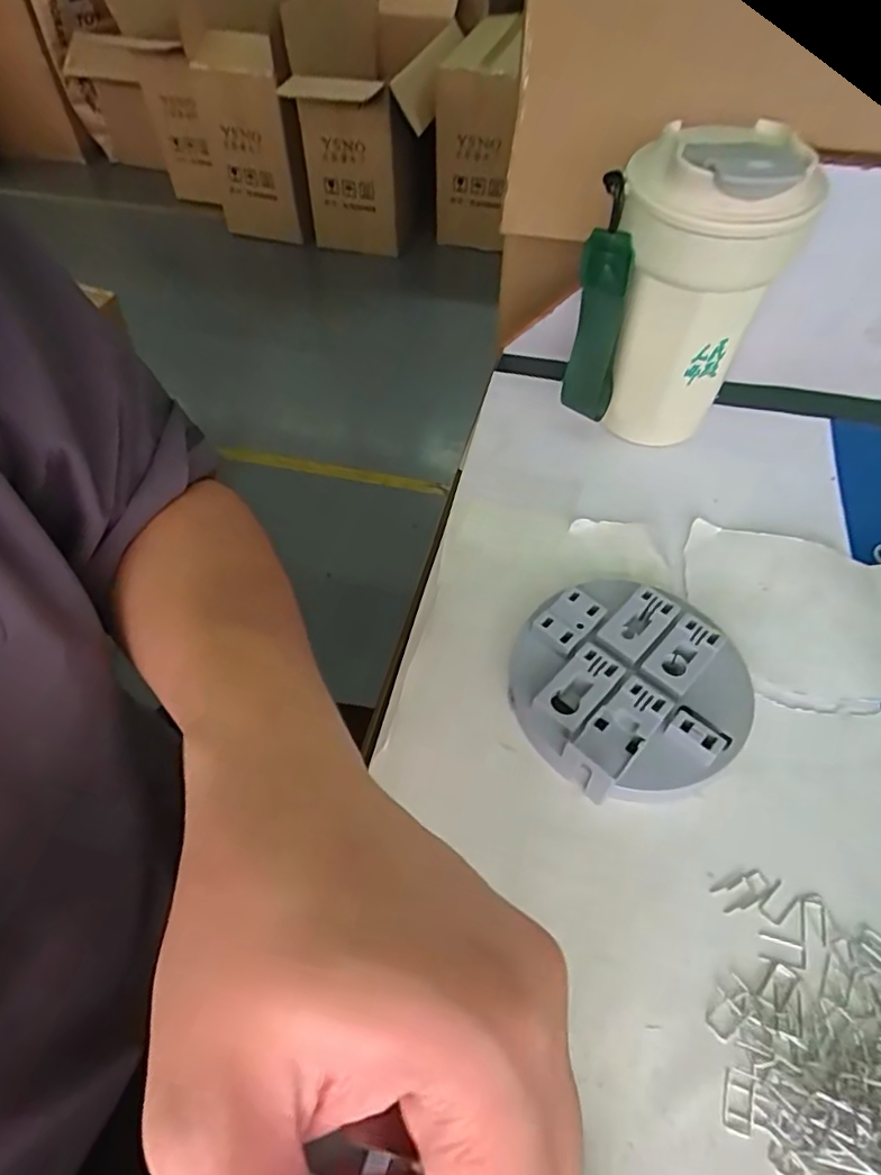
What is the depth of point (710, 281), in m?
0.30
